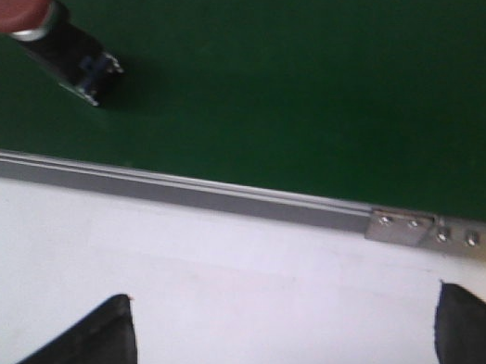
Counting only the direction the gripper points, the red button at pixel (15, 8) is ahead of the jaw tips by 11.7cm.
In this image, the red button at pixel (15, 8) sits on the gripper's left.
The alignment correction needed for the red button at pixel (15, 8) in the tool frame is 11.9cm left and 7.8cm up.
